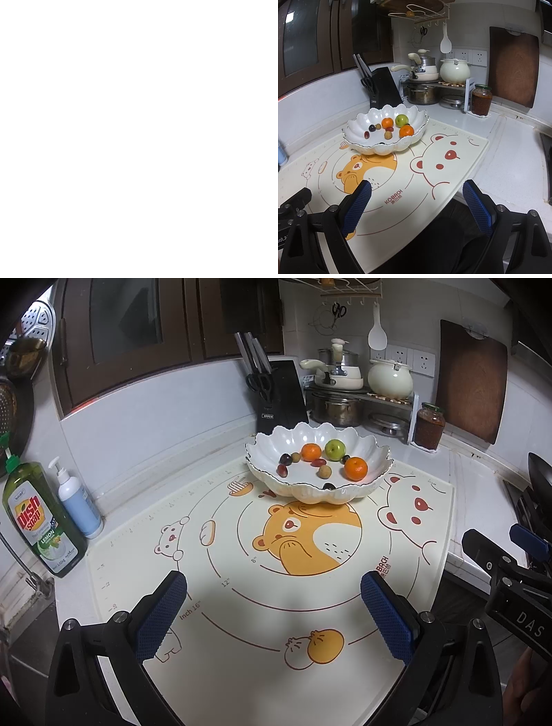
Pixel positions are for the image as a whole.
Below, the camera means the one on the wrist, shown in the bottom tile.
Give me the width of the green apple at 335,449, please. Answer: 4.7 cm
Between the green apple at 335,449 and the jar at 428,427, how far is it? Answer: 36.9 cm
Can you tell me whether the rack at 345,392 or the white scalloped bowl at 369,450 is closer to the camera? Answer: The white scalloped bowl
depth check: the bear-print mat at 262,609 vs the jar at 428,427, which is farther Answer: The jar
How far does the knife block at 281,395 lie from the point of view of this shot? Answer: 51.3 cm
